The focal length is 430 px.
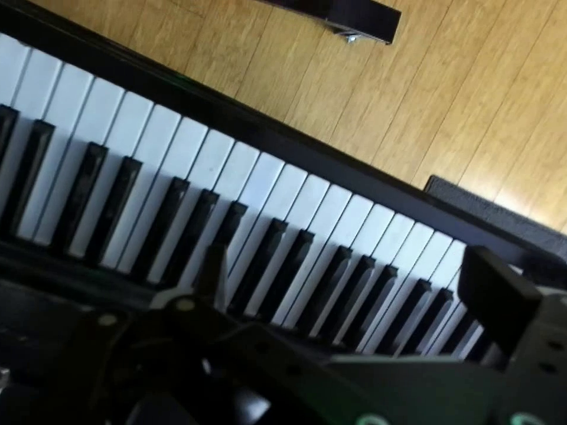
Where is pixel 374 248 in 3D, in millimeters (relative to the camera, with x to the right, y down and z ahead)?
(86, 34, 417)

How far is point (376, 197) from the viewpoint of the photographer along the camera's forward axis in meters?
0.423

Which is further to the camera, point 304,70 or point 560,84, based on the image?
point 560,84

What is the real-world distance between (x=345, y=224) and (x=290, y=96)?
770 mm

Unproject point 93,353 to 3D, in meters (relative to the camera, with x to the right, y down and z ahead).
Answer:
(-0.042, 0.031, 0.093)

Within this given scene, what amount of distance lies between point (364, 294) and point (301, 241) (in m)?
0.091

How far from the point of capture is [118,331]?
102 mm

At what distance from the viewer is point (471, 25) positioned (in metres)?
1.163

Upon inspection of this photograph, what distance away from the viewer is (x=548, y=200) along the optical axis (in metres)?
1.359

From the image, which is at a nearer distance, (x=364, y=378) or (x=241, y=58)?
(x=364, y=378)

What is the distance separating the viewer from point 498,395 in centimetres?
7.8

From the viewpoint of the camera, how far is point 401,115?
1184 mm

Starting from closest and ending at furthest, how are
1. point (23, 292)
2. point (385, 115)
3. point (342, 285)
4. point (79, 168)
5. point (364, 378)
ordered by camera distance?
point (364, 378) → point (23, 292) → point (79, 168) → point (342, 285) → point (385, 115)

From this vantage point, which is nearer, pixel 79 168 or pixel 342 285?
pixel 79 168

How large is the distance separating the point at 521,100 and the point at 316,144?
1077mm

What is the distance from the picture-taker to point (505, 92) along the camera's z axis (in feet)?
4.046

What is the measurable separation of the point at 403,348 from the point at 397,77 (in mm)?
868

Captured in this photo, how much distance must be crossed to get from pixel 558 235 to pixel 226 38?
3.822 ft

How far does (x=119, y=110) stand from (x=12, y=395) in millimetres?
212

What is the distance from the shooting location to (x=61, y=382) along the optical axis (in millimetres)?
85

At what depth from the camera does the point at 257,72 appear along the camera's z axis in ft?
3.526

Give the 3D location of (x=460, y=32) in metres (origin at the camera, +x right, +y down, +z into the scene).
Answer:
(0.459, -0.469, 1.160)

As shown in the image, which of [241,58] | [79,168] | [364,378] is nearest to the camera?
[364,378]
